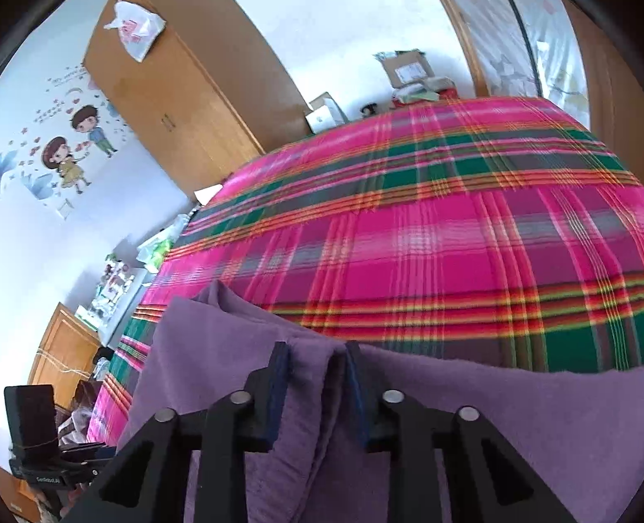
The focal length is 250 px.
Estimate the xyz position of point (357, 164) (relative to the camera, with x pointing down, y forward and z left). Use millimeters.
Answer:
(-129, 318, -47)

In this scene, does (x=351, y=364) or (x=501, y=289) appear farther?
(x=501, y=289)

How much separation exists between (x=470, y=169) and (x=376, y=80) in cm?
122.7

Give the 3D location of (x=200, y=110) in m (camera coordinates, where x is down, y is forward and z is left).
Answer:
(-0.715, 0.925, 0.553)

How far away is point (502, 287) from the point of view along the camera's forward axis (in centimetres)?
12.7

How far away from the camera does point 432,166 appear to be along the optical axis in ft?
0.799

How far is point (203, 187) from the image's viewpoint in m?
1.402

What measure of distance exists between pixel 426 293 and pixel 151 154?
1786mm

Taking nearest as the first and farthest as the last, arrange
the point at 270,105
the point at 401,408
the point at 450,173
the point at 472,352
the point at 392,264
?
the point at 401,408, the point at 472,352, the point at 392,264, the point at 450,173, the point at 270,105

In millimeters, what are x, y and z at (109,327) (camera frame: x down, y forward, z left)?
(273, 815, 962)

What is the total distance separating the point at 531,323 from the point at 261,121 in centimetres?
124.5

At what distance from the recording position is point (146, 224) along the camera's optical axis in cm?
132.8

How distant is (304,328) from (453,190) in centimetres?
17.6

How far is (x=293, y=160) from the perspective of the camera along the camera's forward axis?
0.447 metres

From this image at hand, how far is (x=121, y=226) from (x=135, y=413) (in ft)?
4.943

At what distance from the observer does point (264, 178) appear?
0.454m

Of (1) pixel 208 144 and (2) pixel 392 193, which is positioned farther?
(1) pixel 208 144

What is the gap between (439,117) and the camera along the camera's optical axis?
1.081 ft

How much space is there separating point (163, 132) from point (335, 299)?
1.490 metres

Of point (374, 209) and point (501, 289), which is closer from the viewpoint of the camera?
point (501, 289)

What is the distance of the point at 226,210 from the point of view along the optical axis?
0.437 meters

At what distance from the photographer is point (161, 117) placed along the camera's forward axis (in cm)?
100.2

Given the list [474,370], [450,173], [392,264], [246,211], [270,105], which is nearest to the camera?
[474,370]
